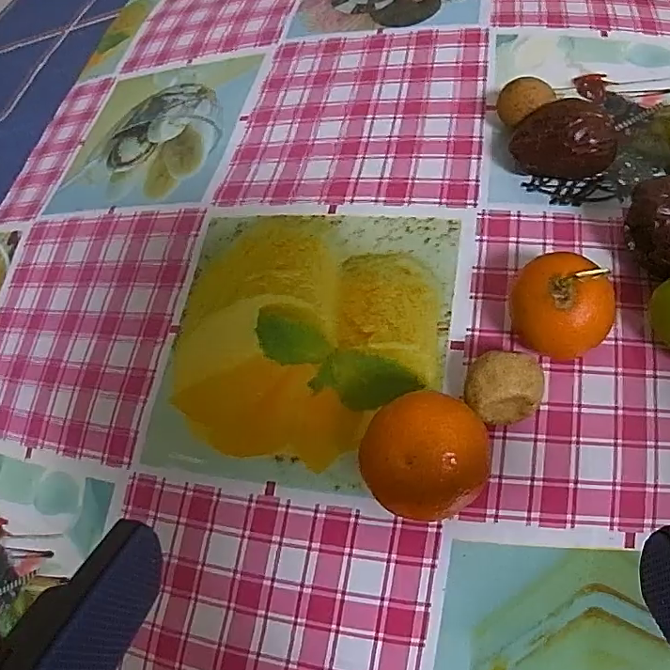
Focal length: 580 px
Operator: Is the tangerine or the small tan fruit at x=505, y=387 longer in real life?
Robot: The tangerine
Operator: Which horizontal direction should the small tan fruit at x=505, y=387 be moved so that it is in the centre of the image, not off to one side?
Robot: Left
